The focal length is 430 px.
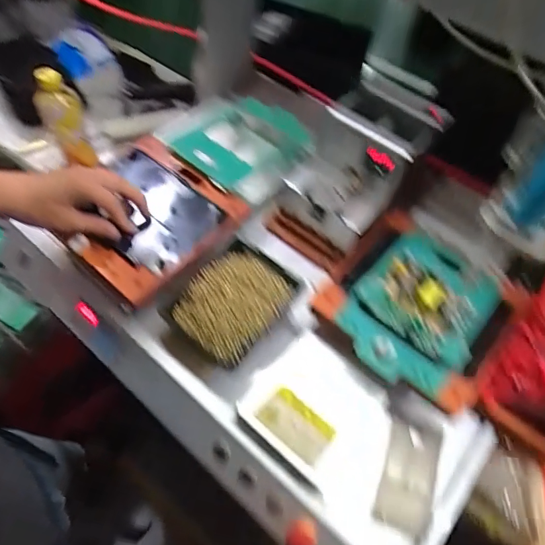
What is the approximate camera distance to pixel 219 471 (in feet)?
1.562

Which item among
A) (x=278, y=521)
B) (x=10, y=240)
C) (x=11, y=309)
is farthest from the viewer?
(x=11, y=309)

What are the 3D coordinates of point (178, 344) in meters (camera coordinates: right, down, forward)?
(-0.113, 0.086, 0.513)

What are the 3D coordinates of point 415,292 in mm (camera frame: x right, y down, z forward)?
(164, 22, 493)

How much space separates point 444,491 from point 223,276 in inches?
13.28

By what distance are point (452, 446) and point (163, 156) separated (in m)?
0.510

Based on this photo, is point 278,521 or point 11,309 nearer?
point 278,521

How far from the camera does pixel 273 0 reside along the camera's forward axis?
3.602 ft

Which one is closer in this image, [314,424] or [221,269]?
[314,424]

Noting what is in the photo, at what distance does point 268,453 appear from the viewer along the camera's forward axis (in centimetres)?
45.3

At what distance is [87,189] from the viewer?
0.489 m

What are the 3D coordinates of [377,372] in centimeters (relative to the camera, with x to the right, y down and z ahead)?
(11.3, 10.6, 45.9)

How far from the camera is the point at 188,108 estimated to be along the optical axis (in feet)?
2.843

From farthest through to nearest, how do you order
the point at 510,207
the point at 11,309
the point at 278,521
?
the point at 11,309 → the point at 278,521 → the point at 510,207

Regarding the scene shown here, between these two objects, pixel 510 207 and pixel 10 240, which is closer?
pixel 510 207

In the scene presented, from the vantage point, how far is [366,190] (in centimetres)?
56.6

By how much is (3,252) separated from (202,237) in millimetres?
284

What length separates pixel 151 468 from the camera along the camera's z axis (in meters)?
1.304

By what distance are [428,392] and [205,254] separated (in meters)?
0.299

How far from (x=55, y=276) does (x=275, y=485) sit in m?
0.379

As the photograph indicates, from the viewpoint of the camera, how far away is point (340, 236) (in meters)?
0.569

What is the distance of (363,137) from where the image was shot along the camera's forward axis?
545mm

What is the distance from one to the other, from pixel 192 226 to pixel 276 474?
0.307 metres
